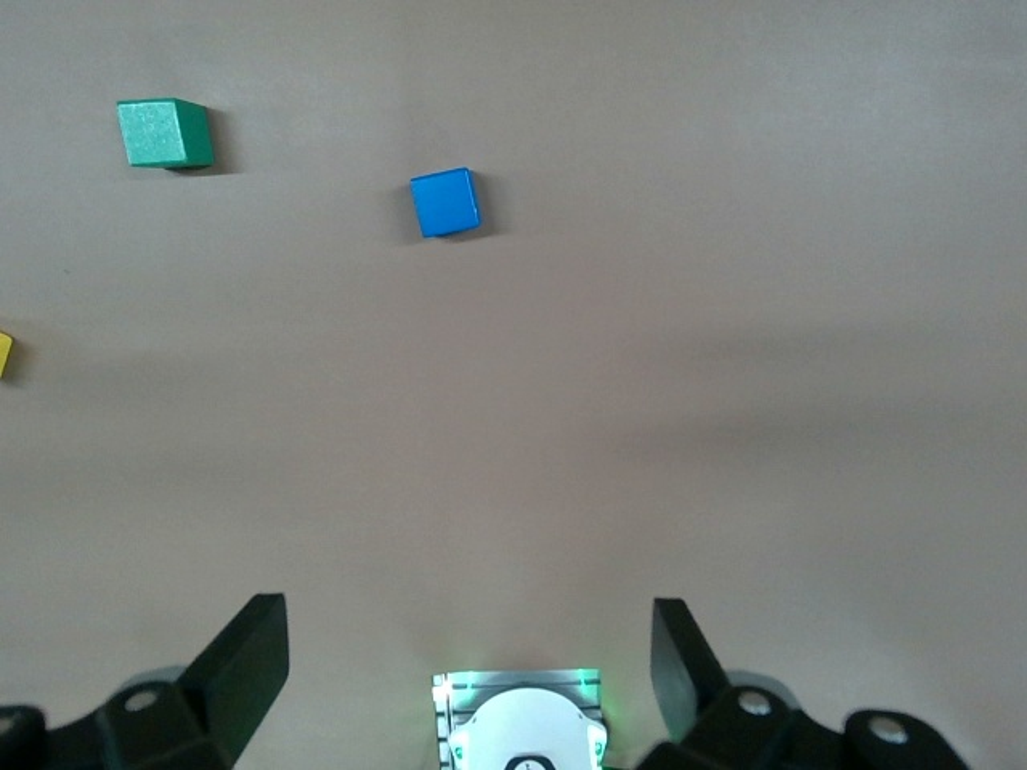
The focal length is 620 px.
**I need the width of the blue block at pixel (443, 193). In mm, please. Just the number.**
50

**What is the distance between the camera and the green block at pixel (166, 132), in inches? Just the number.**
19.6

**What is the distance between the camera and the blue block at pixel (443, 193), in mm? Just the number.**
520

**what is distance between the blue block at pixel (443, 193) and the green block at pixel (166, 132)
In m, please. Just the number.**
0.227

